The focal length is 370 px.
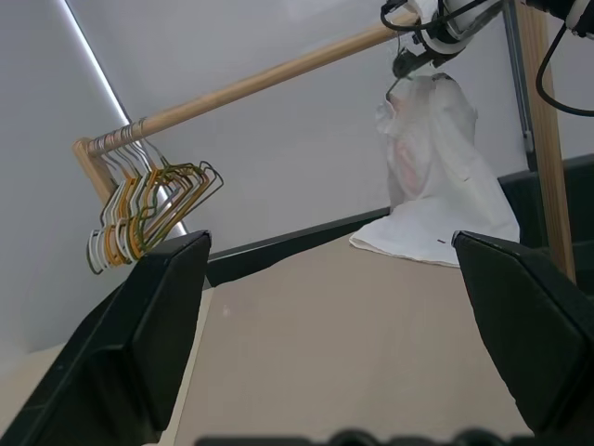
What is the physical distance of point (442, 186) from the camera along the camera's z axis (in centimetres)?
54.2

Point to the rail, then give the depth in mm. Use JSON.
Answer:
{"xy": [261, 83], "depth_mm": 622}

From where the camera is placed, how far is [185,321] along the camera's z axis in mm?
80

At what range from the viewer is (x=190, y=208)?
0.700 m

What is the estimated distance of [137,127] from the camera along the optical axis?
619mm

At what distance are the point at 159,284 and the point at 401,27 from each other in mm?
475

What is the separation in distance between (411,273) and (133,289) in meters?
0.456

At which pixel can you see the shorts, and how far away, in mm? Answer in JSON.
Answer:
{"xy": [432, 177], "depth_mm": 549}

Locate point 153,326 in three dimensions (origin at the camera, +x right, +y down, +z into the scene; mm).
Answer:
(-26, 19, 66)

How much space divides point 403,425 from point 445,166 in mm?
366

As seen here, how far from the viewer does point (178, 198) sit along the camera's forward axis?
2.248ft

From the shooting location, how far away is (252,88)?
2.051 feet

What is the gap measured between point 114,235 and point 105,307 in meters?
0.544

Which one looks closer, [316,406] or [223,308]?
[316,406]

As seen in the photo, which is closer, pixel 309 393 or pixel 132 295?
pixel 132 295

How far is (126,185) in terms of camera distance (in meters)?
0.636

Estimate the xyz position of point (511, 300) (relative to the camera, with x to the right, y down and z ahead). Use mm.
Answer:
(46, 16, 77)

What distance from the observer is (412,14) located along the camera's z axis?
0.447 m

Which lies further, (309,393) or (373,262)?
(373,262)
